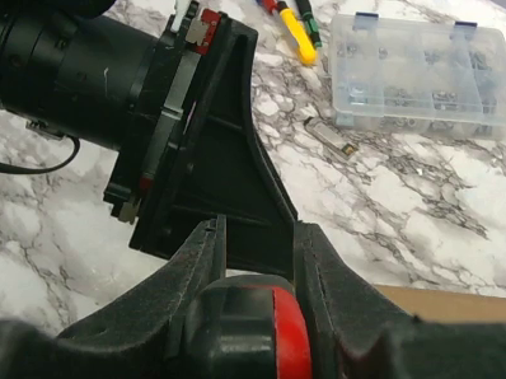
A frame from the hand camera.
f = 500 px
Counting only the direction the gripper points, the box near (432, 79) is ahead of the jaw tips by 0.328 metres.
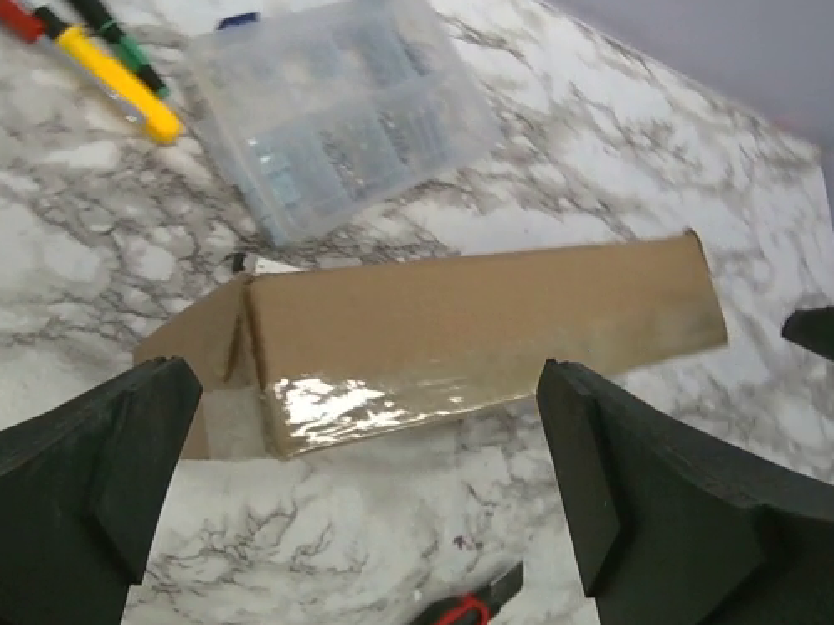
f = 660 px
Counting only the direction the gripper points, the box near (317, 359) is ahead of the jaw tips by 0.043 metres.
